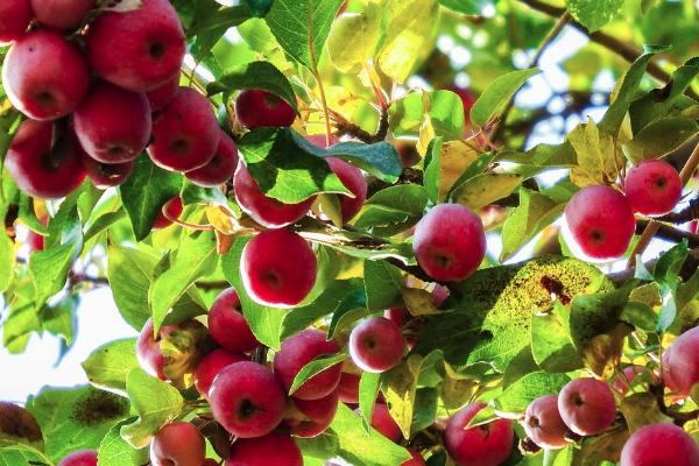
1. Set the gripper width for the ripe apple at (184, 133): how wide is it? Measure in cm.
The ripe apple at (184, 133): about 3.0 cm.
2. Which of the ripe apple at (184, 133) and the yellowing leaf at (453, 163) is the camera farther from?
the yellowing leaf
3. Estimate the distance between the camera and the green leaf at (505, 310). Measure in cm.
Somewhere near 72.4 cm.
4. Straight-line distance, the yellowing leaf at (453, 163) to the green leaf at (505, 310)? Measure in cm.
About 8.6 cm.
